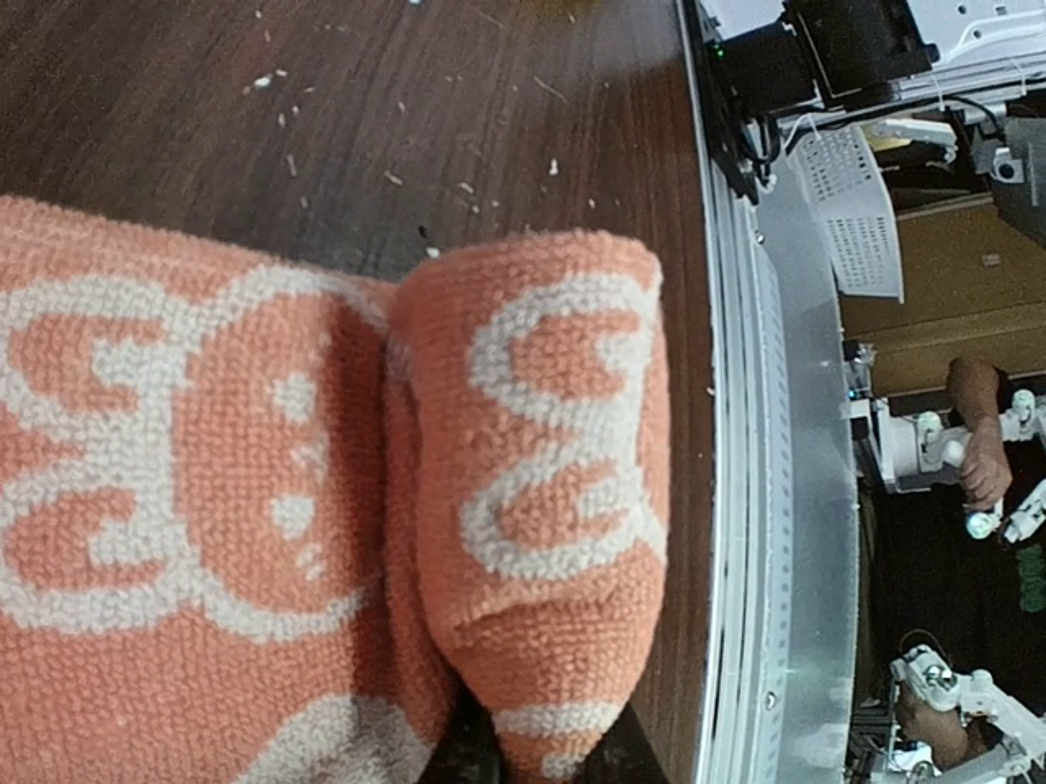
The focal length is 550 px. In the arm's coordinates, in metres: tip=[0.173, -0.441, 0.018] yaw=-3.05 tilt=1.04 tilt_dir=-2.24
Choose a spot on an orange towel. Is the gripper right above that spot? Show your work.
Orange towel: at (303, 494)
Going straight down, the gripper lands at: (472, 676)
Error right in the picture ≈ -0.050 m
Error up in the picture ≈ 0.033 m
Picture right, in the arm's axes = (cos(yaw), sin(yaw)) = (cos(-3.05), sin(-3.05)) = (-0.996, -0.091)
Picture up, in the arm's axes = (-sin(yaw), cos(yaw)) = (0.091, -0.996)
Move = error right × picture right + error up × picture up = -0.050 × (-0.996, -0.091) + 0.033 × (0.091, -0.996) = (0.053, -0.028) m
Goal = tip + move = (0.173, -0.441) + (0.053, -0.028) = (0.226, -0.469) m
Distance to move = √(0.053² + (-0.028)²) = 0.060 m
Lined up (within 0.02 m)? 0.060 ≥ 0.02, so no
